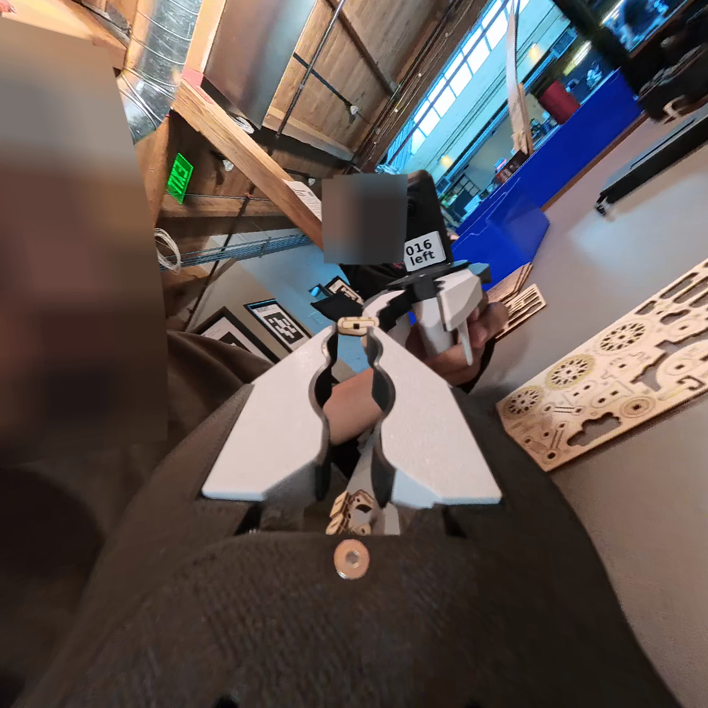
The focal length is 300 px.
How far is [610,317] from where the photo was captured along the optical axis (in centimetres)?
22.2

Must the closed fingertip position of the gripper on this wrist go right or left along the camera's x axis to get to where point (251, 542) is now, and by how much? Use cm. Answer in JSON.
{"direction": "left", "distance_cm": 1.8}

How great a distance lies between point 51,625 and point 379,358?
30.2 centimetres

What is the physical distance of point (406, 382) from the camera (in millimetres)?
96

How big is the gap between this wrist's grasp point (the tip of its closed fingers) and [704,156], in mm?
409

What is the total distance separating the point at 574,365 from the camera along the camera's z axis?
0.688 feet

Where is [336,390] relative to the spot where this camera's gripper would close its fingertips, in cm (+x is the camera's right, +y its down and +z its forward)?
(-2.7, 7.0, 30.6)

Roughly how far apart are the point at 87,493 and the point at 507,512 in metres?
0.339

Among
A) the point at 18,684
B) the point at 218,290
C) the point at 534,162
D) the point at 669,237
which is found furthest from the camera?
the point at 218,290

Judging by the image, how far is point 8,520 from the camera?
21.9 centimetres

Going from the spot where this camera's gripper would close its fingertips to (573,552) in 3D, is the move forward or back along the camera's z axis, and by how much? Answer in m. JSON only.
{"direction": "back", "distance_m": 0.098}

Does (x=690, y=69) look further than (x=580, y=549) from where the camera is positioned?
Yes

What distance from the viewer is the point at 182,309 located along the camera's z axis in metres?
4.821

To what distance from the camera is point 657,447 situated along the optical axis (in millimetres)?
130

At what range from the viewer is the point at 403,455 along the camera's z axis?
7.2 cm

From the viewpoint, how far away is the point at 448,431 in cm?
7.8

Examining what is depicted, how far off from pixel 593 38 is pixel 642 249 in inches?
60.35

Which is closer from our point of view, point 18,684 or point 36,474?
point 18,684

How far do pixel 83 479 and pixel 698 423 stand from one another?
1.356ft

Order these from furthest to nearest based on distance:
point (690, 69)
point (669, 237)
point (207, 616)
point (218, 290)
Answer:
point (218, 290) > point (690, 69) > point (669, 237) > point (207, 616)

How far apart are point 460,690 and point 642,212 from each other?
0.431m

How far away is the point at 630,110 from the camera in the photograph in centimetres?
63.2

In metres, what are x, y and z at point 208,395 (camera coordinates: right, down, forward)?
(-0.185, 0.053, 0.380)

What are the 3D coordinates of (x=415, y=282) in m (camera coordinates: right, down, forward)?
(0.053, -0.061, 0.253)

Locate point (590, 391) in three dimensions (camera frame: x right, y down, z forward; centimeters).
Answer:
(14.4, 2.3, 18.0)

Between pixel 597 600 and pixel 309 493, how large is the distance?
5.6cm

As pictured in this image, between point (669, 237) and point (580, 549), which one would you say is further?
point (669, 237)
